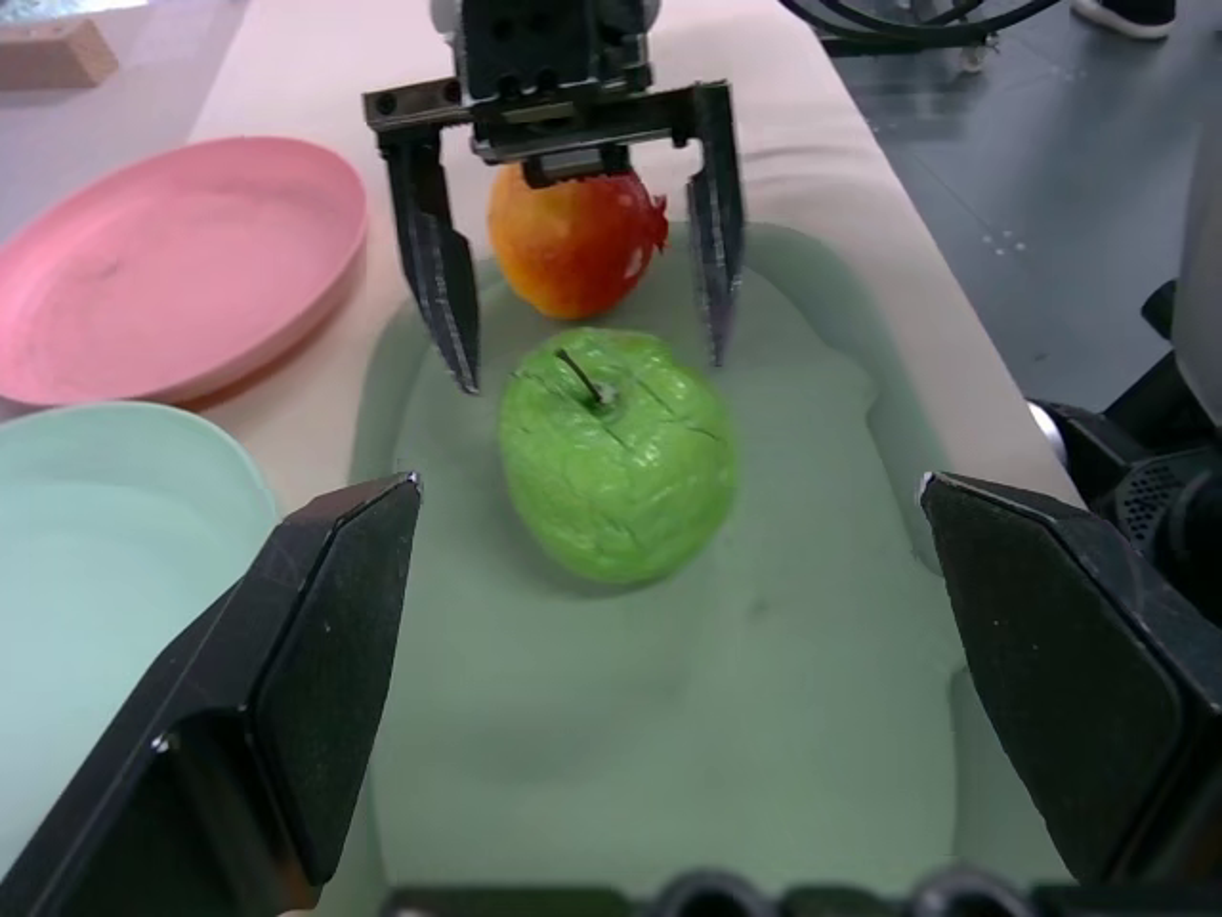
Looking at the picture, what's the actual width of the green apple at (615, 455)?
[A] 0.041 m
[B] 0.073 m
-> B
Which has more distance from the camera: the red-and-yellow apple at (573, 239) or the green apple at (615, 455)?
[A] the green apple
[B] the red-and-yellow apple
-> B
